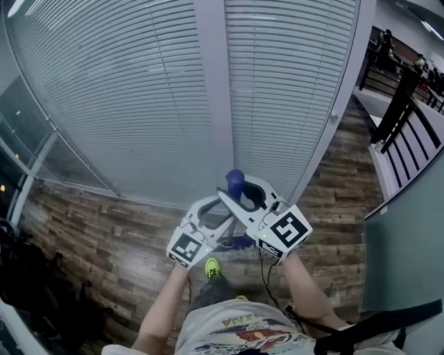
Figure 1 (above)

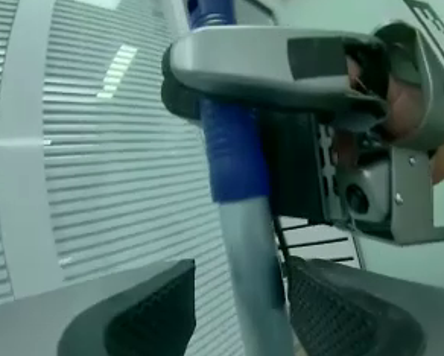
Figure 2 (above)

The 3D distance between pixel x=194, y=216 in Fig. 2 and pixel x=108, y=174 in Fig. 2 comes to 0.238 m.
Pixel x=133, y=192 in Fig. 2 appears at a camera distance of 0.515 m.
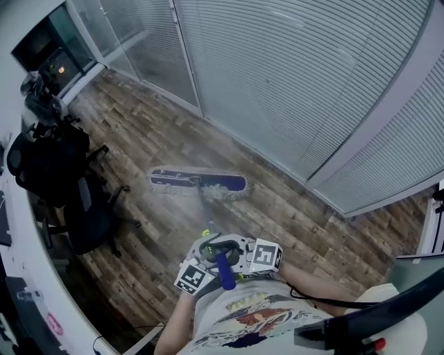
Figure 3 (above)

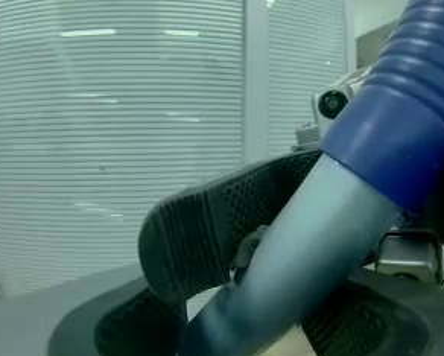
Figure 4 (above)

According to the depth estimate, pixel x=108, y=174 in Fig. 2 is 0.486 m from the camera.
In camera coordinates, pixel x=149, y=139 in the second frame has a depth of 0.572 m.
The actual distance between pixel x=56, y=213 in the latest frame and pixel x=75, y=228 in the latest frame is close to 0.097 m.
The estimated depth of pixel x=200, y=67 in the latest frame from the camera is 0.814 m.
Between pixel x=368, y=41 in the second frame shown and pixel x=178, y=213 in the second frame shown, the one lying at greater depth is pixel x=178, y=213 in the second frame shown.
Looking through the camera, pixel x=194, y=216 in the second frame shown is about 0.605 m away.
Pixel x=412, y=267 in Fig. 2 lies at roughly 1.097 m from the camera.
